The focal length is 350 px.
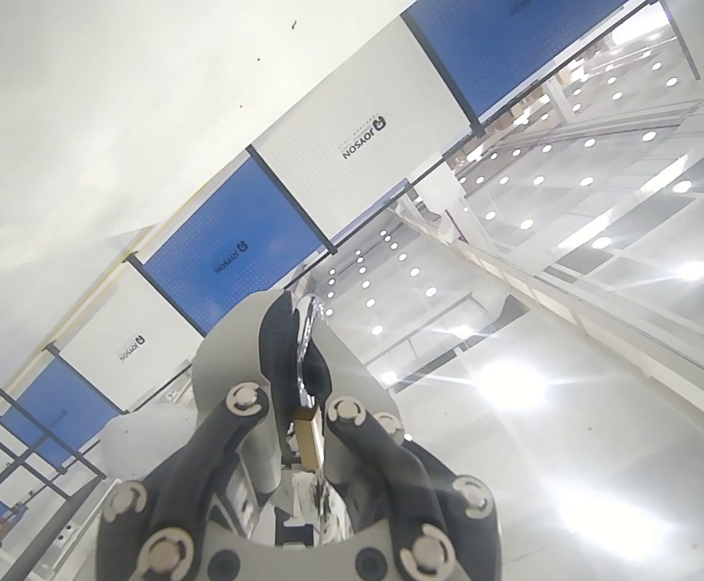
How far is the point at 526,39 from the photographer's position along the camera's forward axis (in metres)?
2.815

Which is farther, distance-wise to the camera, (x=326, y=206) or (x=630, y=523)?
(x=630, y=523)

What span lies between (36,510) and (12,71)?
6.217m

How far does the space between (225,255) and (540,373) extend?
5471mm

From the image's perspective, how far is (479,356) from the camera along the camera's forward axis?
22.569 ft

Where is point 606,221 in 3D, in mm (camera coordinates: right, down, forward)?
(4143, -1114, 6136)

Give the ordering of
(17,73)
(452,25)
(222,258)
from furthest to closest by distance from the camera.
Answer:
(222,258), (452,25), (17,73)

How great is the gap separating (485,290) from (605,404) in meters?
3.012

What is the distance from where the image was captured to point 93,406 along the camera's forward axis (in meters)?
3.623

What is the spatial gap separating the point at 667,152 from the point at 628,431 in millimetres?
4353

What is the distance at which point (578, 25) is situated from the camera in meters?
2.808

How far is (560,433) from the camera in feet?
17.699

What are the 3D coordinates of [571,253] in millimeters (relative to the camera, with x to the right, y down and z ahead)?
(3828, -631, 6539)

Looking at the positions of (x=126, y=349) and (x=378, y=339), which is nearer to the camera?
(x=126, y=349)

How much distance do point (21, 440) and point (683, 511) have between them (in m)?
7.997

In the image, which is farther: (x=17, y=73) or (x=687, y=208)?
(x=687, y=208)

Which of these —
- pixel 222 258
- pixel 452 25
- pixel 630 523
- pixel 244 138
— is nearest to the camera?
pixel 244 138

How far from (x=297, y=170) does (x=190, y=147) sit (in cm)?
282.6

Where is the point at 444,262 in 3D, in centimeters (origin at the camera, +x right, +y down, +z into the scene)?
(202.6, -60.3, 807.7)

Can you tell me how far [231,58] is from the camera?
0.265m

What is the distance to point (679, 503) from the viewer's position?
13.242 ft

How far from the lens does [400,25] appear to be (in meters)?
2.774

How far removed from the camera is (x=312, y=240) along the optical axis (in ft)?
10.525
